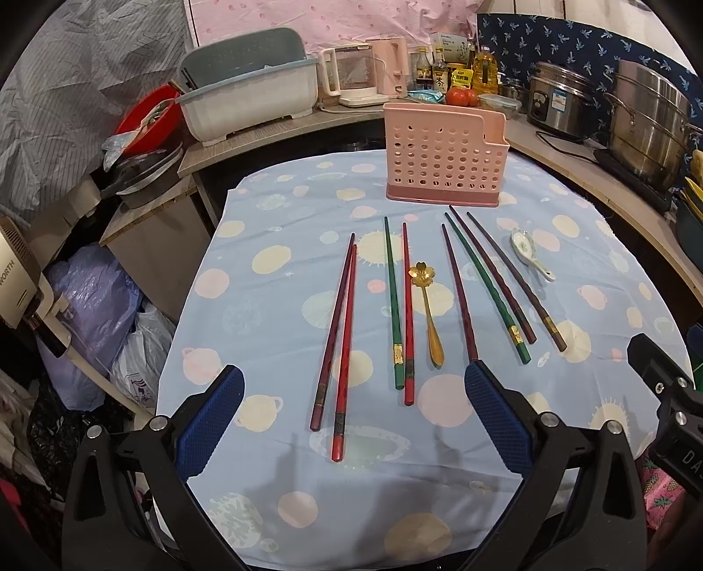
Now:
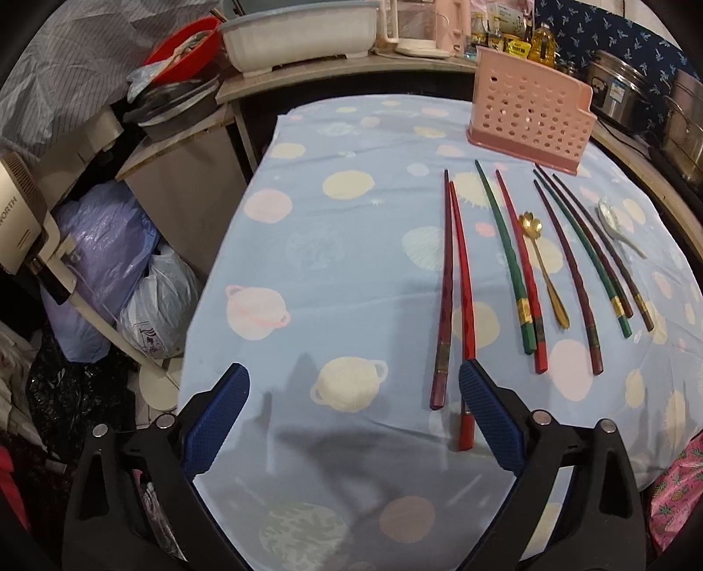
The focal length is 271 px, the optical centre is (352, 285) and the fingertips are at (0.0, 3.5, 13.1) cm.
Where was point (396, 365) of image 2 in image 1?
[290, 400]
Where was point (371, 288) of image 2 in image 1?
[277, 345]
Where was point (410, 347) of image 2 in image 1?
[299, 387]
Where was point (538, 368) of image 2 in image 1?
[405, 401]
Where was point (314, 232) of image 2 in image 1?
[242, 304]
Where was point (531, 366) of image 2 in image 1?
[401, 400]
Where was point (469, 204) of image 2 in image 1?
[367, 264]
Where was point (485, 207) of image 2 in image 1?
[382, 264]
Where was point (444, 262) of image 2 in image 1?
[332, 321]
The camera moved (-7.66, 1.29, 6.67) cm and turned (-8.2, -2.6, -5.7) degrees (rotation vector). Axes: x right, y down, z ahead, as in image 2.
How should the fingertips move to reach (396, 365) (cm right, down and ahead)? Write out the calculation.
In image 1: (290, 400)
Lens distortion: too large to triangulate
Estimated depth: about 15.4 cm
Right of the camera: about 2.6 cm
Down from the camera: about 4.7 cm
Offset = (right, down, depth) - fingertips = (2.6, 4.7, 15.4) - (0.0, 3.5, 13.1) = (2.6, 1.2, 2.3) cm
Would closing now pinch that exact spot? no
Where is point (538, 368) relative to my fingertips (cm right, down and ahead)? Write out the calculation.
In image 1: (405, 401)
Lens distortion: too large to triangulate
Estimated depth: about 13.8 cm
Right of the camera: about 11.9 cm
Down from the camera: about 5.3 cm
Offset = (right, down, depth) - fingertips = (11.9, 5.3, 13.8) - (0.0, 3.5, 13.1) = (11.9, 1.8, 0.7) cm
Would closing now pinch that exact spot? no
